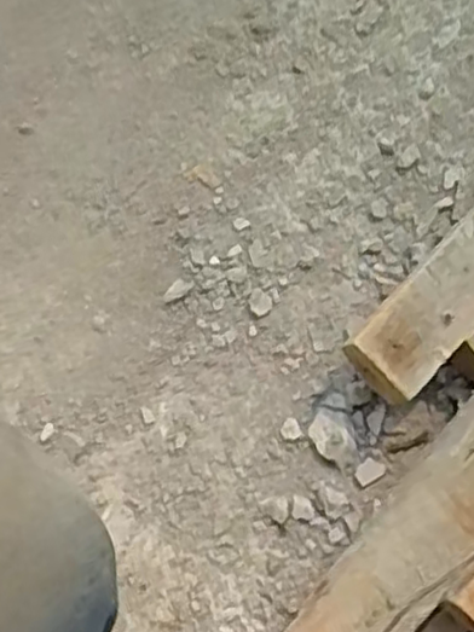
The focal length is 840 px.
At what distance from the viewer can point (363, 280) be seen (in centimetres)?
65.7

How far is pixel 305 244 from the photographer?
0.668 meters

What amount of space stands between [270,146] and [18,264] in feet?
0.742

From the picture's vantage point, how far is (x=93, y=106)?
68.2 cm

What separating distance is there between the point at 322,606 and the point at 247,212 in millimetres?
306

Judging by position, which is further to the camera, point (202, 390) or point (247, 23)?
point (247, 23)

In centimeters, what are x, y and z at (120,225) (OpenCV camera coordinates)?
(-9.0, -7.0, 64.8)

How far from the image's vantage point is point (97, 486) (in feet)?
1.921

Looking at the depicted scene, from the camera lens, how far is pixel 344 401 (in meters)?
0.610

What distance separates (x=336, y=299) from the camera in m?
0.649

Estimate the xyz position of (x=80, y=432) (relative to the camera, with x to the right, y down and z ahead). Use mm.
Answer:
(-112, 83, 595)

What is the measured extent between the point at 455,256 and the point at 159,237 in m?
0.221

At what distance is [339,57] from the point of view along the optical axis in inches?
28.78

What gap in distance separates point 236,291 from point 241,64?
210 millimetres

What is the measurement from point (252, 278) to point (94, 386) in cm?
14.5

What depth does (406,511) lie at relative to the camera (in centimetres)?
52.5

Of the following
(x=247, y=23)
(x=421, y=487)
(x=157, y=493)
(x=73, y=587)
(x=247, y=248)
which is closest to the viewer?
(x=73, y=587)

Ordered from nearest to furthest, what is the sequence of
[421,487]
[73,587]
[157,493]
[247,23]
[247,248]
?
[73,587], [421,487], [157,493], [247,248], [247,23]

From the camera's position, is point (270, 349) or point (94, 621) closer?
point (94, 621)

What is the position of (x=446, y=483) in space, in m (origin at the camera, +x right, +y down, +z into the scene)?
(0.130, 0.105, 0.527)

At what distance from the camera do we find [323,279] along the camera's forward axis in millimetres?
656

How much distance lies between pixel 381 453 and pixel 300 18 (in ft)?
1.272

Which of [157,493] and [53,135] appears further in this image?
[53,135]
